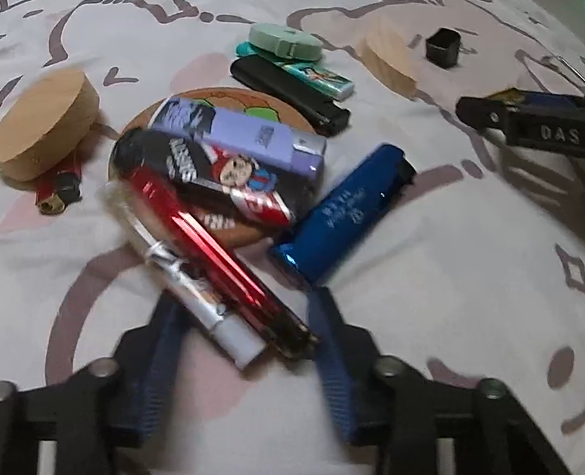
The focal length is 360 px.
### Where along the depth axis is the red lighter seen at [214, 255], counting from the camera in cm? Reply in plain English.
Measured from the camera, the red lighter seen at [214, 255] is 11.1 centimetres away.

### What's the camera's distance to the spot at pixel [17, 43] in cm? Reply in plain English.
The estimated depth of the spot at pixel [17, 43] from the camera is 21.0 centimetres.

### what is distance between the red lighter seen at [214, 255] and the spot at pixel [41, 340]
Report lengths in cm. Reply in plain English.
The red lighter seen at [214, 255] and the spot at pixel [41, 340] sit about 7.1 centimetres from each other.

### I'm trying to figure out if the spot at pixel [523, 123] or the spot at pixel [69, 286] is closer to the camera. Which? Reply in plain English.
In the comparison between the spot at pixel [523, 123] and the spot at pixel [69, 286], the closer to the camera is the spot at pixel [69, 286].

### depth of the spot at pixel [41, 340]
Report lengths in cm. Reply in plain English.
In camera coordinates, the spot at pixel [41, 340] has a depth of 10.1 centimetres.

### Report the depth value at the spot at pixel [489, 226]. Report lengths in cm. Reply in plain English.
The camera sees the spot at pixel [489, 226] at a depth of 15.1 centimetres.

### How far does the spot at pixel [106, 108] lie from the point of view of this shot in cm? Reply in plain English.
Measured from the camera, the spot at pixel [106, 108] is 16.9 centimetres away.

